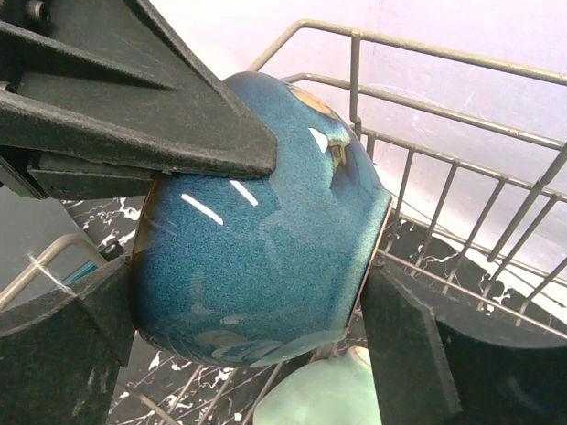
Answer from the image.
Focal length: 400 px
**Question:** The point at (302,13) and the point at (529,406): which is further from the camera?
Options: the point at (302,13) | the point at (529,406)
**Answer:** the point at (302,13)

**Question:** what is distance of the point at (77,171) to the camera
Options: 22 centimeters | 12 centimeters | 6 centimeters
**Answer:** 12 centimeters

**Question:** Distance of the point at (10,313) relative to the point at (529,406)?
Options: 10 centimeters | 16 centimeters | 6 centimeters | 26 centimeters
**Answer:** 10 centimeters

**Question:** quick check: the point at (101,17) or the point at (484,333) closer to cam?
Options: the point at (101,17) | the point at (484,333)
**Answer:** the point at (484,333)

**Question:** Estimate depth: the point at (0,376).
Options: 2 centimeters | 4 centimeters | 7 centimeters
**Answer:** 7 centimeters

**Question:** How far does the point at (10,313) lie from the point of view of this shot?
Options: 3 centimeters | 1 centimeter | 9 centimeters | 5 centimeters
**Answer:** 9 centimeters

